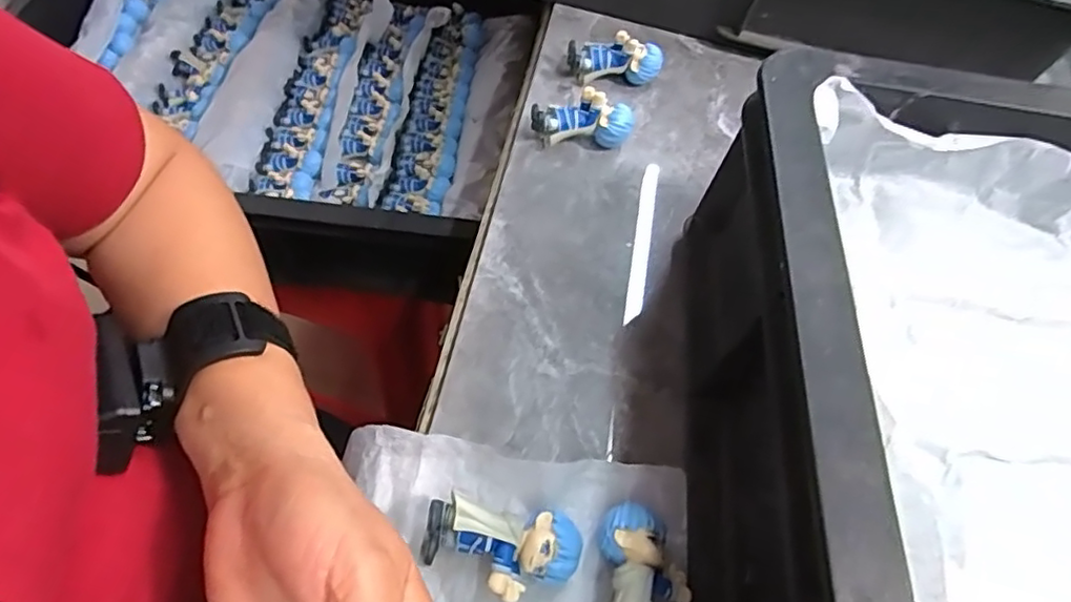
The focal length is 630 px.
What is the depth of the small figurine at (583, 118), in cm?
39.0
